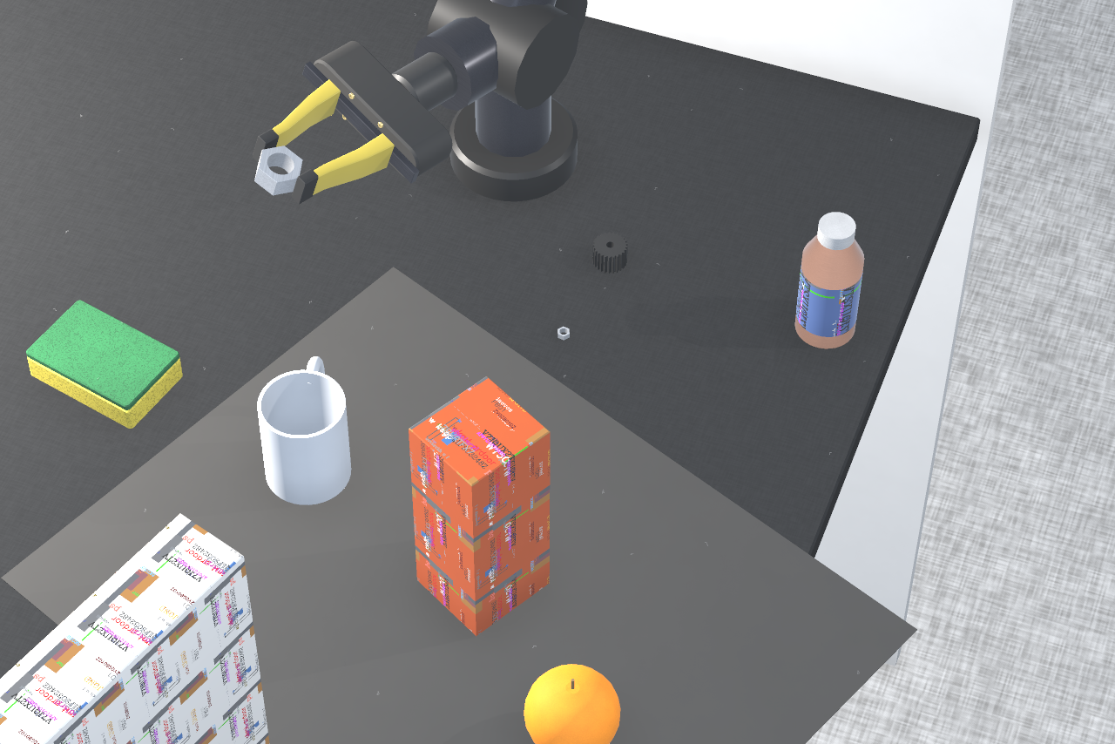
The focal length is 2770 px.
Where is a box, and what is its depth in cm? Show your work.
Pixel: (481, 504)
Opposite edges: (413, 510), (548, 502)
Size in pixels = sqrt((548 - 413)^2 + (510 - 502)^2) = 135 px
Real size: about 10.2 cm
Distance from the camera = focal length * real size / size in pixels = 2770 * 10.2 / 135 = 209.3 cm
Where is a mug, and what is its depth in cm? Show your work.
Pixel: (305, 436)
Opposite edges: (297, 371), (313, 504)
Size in pixels = sqrt((313 - 297)^2 + (504 - 371)^2) = 134 px
Real size: about 10.7 cm
Distance from the camera = focal length * real size / size in pixels = 2770 * 10.7 / 134 = 221.2 cm
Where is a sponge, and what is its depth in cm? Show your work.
Pixel: (104, 363)
Opposite edges: (46, 331), (163, 395)
Size in pixels = sqrt((163 - 46)^2 + (395 - 331)^2) = 133 px
Real size: about 11.2 cm
Distance from the camera = focal length * real size / size in pixels = 2770 * 11.2 / 133 = 233.3 cm
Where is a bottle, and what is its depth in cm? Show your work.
Pixel: (830, 283)
Opposite edges: (799, 276), (861, 283)
Size in pixels = sqrt((861 - 799)^2 + (283 - 276)^2) = 62 px
Real size: about 5.0 cm
Distance from the camera = focal length * real size / size in pixels = 2770 * 5.0 / 62 = 223.4 cm
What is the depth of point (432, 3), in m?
2.572
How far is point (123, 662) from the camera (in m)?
1.744
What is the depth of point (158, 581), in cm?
178.4
